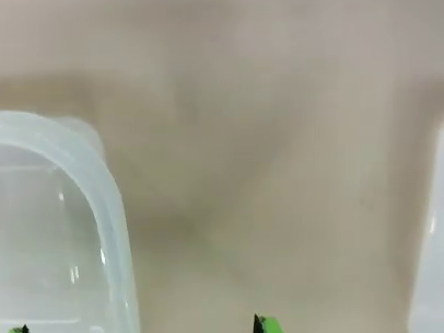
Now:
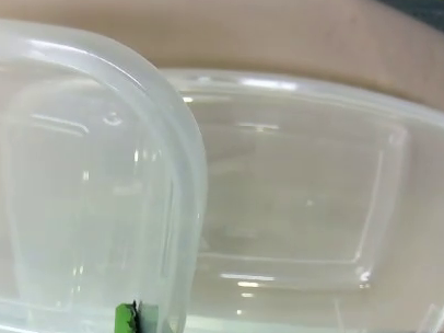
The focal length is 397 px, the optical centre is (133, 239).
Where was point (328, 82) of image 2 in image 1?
out of view
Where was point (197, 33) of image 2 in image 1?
out of view
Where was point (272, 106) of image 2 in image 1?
out of view
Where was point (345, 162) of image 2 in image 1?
out of view
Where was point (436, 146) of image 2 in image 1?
out of view
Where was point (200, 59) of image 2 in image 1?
out of view
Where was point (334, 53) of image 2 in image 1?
out of view
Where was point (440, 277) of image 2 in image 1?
out of view
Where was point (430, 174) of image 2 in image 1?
out of view
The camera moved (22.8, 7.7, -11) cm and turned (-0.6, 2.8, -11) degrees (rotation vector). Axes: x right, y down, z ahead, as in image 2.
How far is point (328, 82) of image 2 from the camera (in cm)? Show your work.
In image 1: out of view, so can't triangulate
Depth by eye ≈ 26.9 cm
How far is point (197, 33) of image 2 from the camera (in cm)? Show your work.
In image 1: out of view, so can't triangulate
Depth by eye ≈ 26.7 cm
